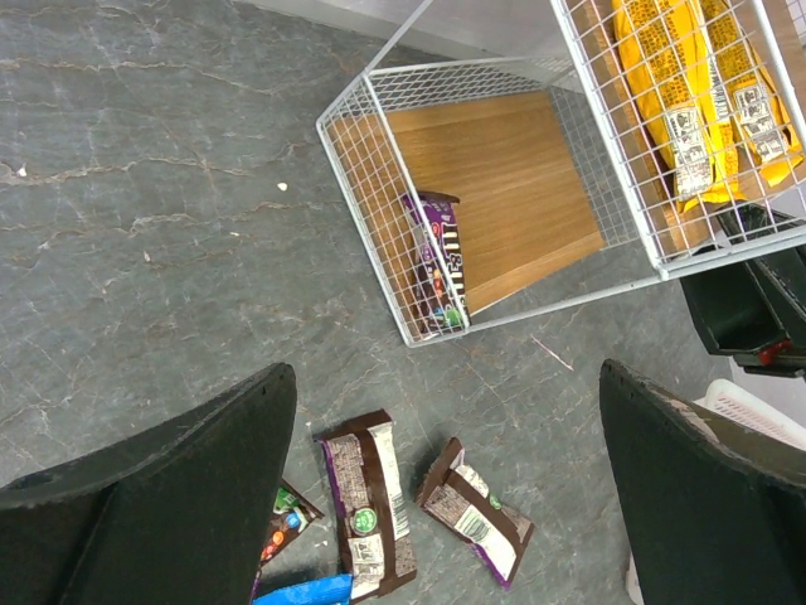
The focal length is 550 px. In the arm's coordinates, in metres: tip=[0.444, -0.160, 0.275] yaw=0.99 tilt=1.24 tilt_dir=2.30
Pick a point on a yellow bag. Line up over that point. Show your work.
Yellow bag: at (664, 44)
Where the gripper would land: (211, 423)
Offset right in the picture ≈ 0.121 m
Offset up in the picture ≈ 0.162 m
Picture right, in the arm's axes = (cos(yaw), sin(yaw)) = (cos(0.99), sin(0.99)) = (0.549, 0.836)
Picture up, in the arm's axes = (-sin(yaw), cos(yaw)) = (-0.836, 0.549)
Move = offset right × picture right + offset up × picture up = 0.121 × (0.549, 0.836) + 0.162 × (-0.836, 0.549) = (-0.069, 0.190) m
New position = tip + move = (0.444, -0.160) + (-0.069, 0.190) = (0.375, 0.030) m
Distance to move = √((-0.069)² + 0.190²) = 0.202 m
Lined up before the move (within 0.02 m)? 0.202 ≥ 0.02, so no
